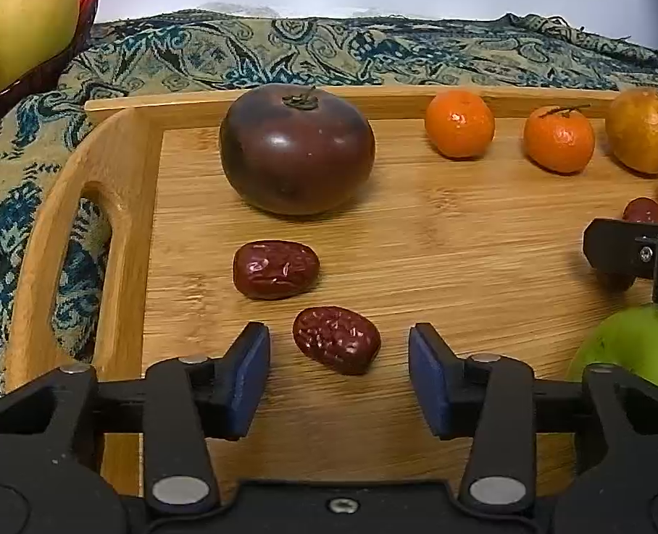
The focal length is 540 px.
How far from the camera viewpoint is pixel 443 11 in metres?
0.588

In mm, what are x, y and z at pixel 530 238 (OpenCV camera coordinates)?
(90, -11, 230)

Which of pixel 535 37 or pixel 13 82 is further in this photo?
pixel 535 37

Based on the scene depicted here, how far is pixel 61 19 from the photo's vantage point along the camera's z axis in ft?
1.003

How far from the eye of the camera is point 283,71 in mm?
348

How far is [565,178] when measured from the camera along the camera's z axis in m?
0.265

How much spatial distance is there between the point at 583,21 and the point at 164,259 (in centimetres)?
66.7

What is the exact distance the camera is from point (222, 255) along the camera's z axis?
0.212m

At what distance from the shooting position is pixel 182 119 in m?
0.272

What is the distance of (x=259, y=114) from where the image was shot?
0.680 ft

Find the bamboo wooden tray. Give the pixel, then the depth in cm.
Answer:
(127, 152), 23.5 cm

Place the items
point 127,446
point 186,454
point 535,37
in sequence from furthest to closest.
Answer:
point 535,37, point 127,446, point 186,454

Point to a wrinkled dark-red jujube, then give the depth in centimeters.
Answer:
(337,338), 16.9 centimeters

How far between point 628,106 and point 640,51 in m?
0.293

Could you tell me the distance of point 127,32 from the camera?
1.412ft

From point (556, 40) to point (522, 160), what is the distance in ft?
1.038

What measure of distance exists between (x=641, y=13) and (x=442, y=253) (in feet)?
2.191

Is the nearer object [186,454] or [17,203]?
[186,454]

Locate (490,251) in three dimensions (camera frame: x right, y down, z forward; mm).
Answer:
(68, -6, 223)
